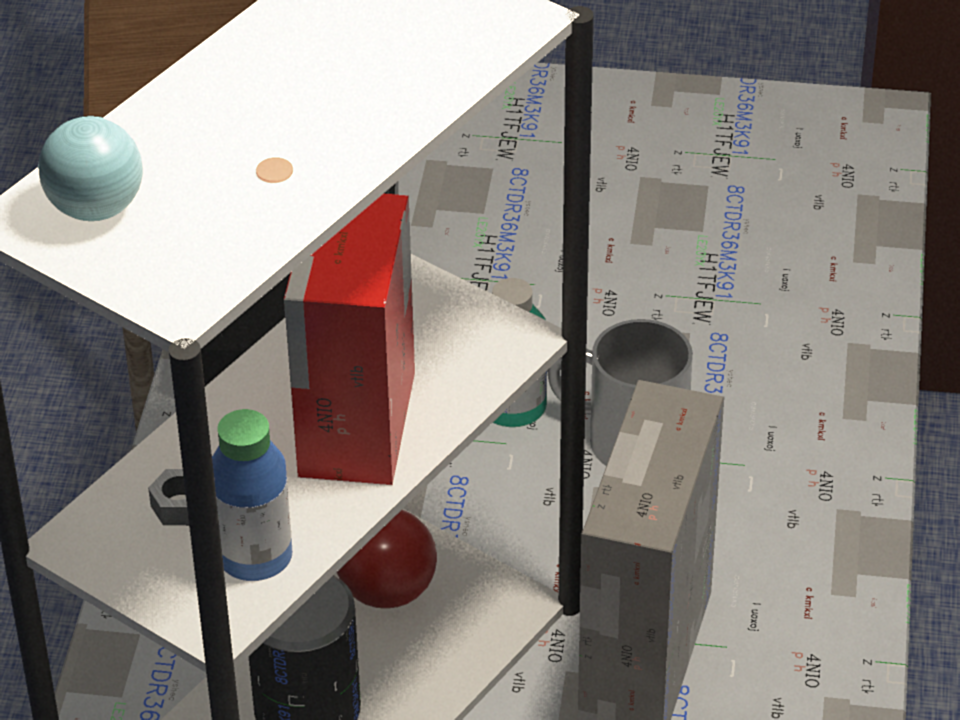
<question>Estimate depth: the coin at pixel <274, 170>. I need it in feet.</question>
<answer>5.3 feet</answer>
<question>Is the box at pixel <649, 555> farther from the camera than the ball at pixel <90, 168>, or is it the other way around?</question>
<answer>the box</answer>
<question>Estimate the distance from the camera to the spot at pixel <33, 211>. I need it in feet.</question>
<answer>5.2 feet</answer>
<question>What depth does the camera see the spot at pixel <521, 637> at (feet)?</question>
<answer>6.7 feet</answer>
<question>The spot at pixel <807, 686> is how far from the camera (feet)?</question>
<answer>6.7 feet</answer>
